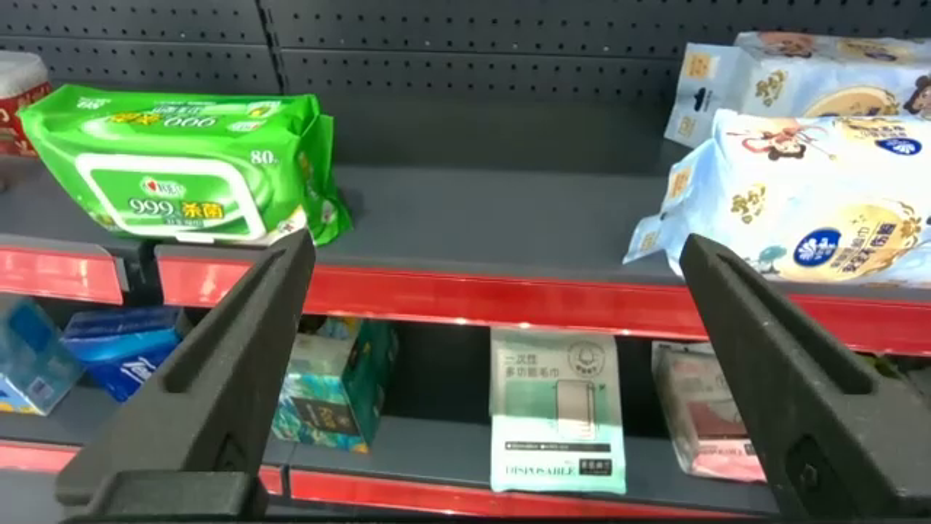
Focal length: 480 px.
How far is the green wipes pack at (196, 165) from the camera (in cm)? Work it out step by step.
True size: about 19.3 cm
Edge pixels: (44, 160), (328, 171)
Size in pixels = sqrt((328 - 44)^2 + (171 - 160)^2) = 284 px
Distance from the camera = focal length * true size / size in pixels = 480 * 19.3 / 284 = 32.6 cm
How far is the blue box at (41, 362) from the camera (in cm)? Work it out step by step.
True size: about 15.5 cm
Edge pixels: (41, 310), (41, 414)
Size in pixels = 414 - 310 = 104 px
Distance from the camera = focal length * true size / size in pixels = 480 * 15.5 / 104 = 71.5 cm
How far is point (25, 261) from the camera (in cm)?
38.3
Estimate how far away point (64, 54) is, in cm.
59.1
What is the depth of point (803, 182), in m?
0.28
